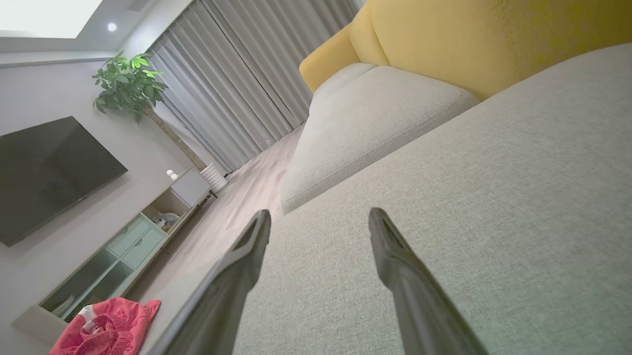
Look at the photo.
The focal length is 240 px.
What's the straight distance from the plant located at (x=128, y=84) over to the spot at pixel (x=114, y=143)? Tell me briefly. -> Just about 71 centimeters.
